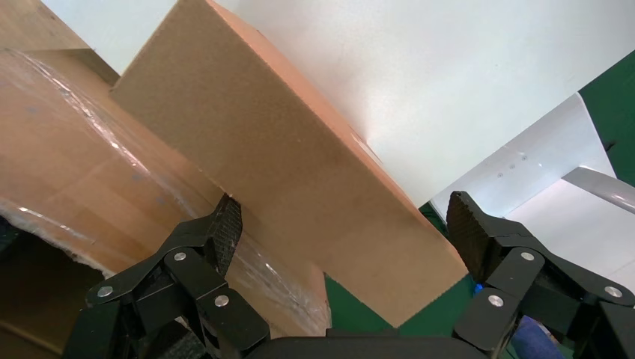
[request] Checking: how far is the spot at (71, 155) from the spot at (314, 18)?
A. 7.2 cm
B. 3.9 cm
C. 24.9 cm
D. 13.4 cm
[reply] C. 24.9 cm
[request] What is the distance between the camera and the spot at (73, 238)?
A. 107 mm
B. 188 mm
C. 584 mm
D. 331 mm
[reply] B. 188 mm
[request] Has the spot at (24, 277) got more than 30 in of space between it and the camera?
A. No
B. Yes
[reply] A. No
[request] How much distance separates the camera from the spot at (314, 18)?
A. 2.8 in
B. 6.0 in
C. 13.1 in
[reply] C. 13.1 in
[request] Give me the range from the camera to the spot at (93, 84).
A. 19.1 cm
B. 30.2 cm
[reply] B. 30.2 cm
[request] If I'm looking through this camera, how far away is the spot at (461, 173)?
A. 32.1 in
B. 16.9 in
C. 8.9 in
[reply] B. 16.9 in
